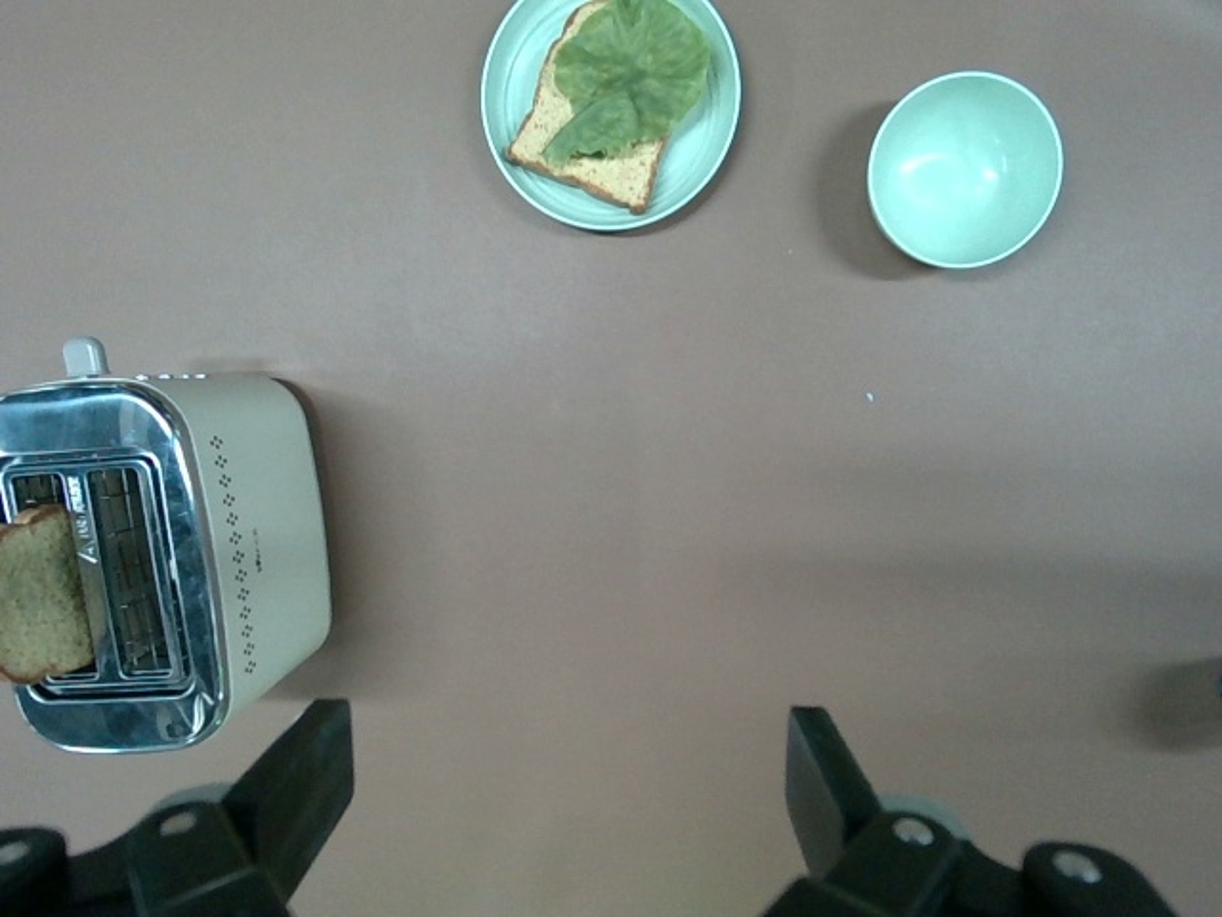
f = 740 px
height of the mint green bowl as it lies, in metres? 0.047 meters
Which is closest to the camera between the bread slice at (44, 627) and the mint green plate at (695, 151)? The bread slice
